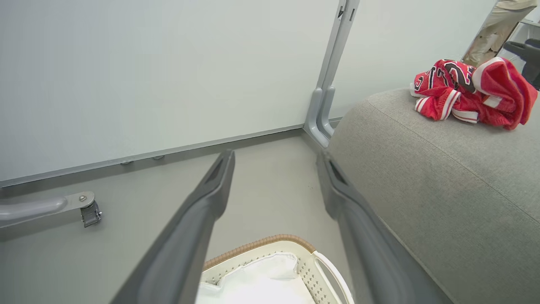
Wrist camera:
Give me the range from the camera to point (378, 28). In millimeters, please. around 733 mm
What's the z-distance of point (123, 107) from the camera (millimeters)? around 507 mm
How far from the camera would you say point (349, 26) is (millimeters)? around 676 mm
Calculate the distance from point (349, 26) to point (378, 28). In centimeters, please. around 14.4 cm
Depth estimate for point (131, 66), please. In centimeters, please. around 46.1 cm
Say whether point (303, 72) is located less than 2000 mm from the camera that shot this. yes
